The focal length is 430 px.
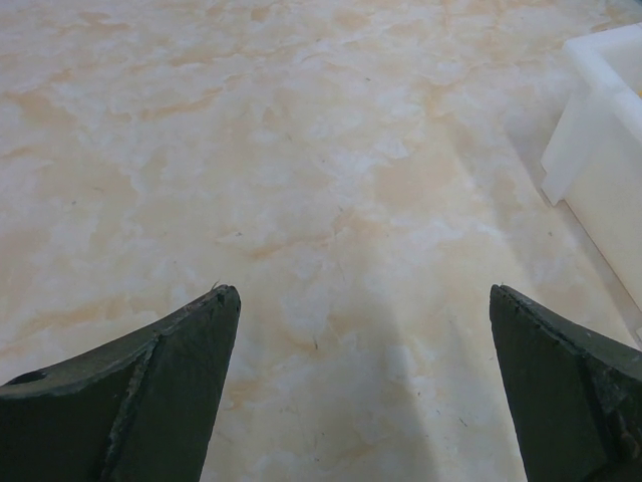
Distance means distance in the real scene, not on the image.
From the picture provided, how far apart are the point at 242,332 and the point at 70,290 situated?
0.097 meters

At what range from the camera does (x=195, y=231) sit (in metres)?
0.249

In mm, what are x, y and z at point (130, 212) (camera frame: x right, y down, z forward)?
(-109, -16, 261)

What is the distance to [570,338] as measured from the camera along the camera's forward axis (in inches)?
3.54

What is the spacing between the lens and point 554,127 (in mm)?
262

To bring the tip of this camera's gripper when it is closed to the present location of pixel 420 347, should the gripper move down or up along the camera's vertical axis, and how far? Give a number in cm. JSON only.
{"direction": "down", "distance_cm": 3.1}

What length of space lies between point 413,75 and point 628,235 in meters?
0.176

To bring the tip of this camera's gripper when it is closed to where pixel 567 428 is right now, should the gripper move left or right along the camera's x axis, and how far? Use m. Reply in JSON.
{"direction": "right", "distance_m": 0.038}

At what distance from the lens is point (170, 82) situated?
318 millimetres

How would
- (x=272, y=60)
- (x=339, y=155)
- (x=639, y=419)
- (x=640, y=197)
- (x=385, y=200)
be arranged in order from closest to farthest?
(x=639, y=419)
(x=640, y=197)
(x=385, y=200)
(x=339, y=155)
(x=272, y=60)

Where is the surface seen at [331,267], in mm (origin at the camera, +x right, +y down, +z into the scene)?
(6, 14, 228)

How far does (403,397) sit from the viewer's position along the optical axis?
0.190 metres

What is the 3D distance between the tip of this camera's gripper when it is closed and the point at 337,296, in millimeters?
71

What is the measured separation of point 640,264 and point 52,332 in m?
0.284

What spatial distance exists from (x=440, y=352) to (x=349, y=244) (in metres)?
0.074

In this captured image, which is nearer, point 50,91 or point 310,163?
point 310,163

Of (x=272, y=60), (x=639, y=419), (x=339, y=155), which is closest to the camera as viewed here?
(x=639, y=419)

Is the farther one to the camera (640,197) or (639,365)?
(640,197)

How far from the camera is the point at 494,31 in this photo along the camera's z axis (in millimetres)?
315

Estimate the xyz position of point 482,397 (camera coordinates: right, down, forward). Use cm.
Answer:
(7.2, 6.9, 18.6)

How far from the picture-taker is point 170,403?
10.1cm

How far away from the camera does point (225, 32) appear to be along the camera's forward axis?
0.343m

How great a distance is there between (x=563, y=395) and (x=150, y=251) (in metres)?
0.215

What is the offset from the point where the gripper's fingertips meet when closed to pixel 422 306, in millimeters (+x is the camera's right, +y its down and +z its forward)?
(36, 13, 62)

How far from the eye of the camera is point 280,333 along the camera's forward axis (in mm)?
212

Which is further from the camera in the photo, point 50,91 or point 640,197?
point 50,91

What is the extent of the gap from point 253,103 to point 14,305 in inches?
7.06
